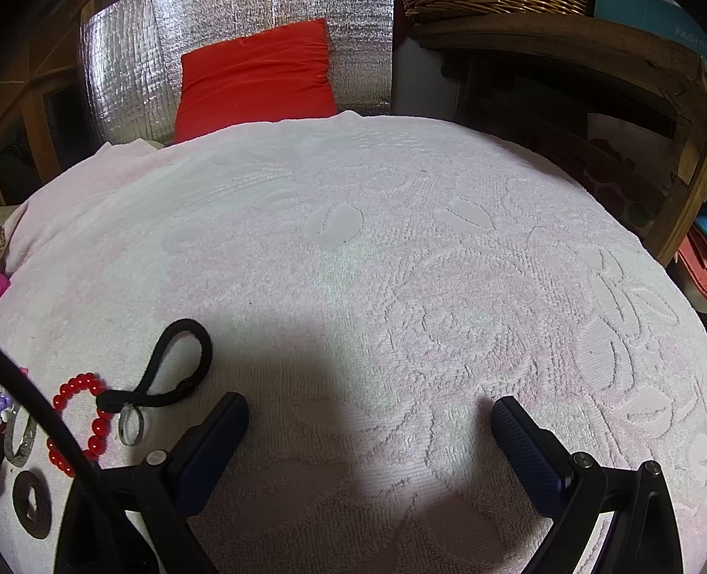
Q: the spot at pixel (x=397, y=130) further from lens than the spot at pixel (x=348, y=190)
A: Yes.
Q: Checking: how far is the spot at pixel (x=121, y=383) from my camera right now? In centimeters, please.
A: ~10.9 centimeters.
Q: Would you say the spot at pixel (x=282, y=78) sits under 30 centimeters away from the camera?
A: No.
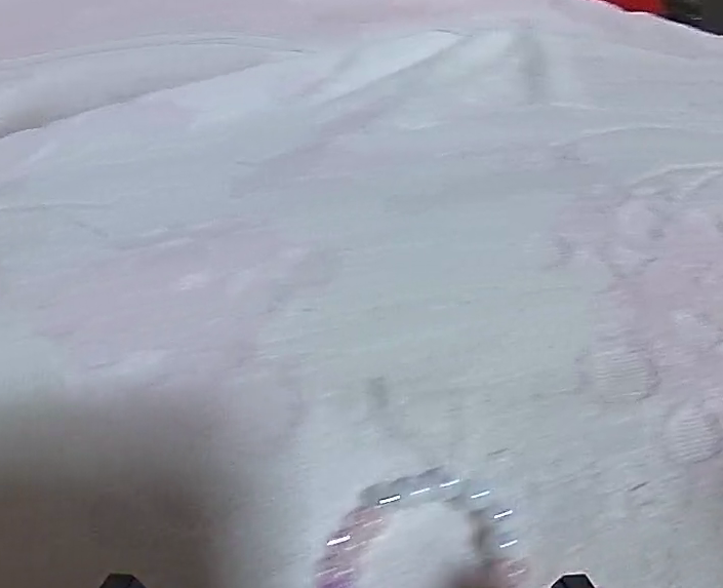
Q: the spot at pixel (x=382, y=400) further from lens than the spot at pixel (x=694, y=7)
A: No.
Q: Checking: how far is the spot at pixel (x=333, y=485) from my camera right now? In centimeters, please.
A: ~14.4 centimeters.
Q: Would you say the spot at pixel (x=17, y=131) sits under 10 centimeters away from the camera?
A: No.
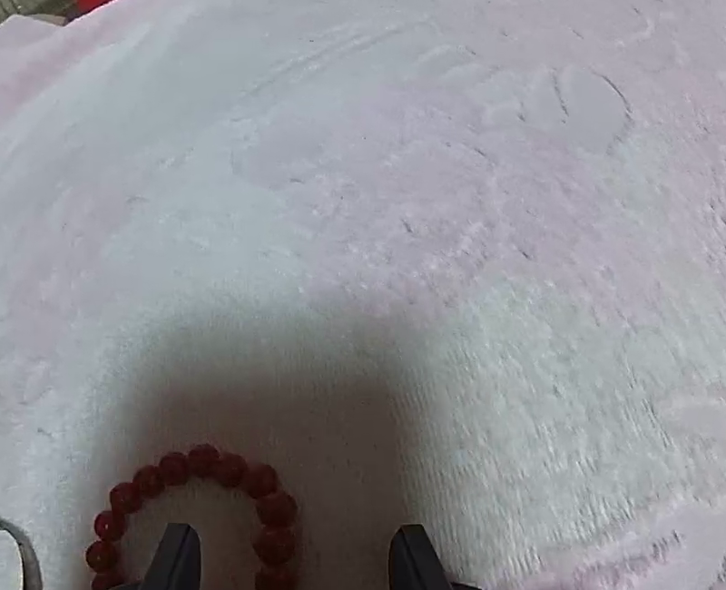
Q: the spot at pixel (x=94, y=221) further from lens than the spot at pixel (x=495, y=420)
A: Yes.
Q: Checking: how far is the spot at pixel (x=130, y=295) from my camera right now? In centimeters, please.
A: ~19.5 centimeters.
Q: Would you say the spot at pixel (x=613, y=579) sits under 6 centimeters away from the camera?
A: No.
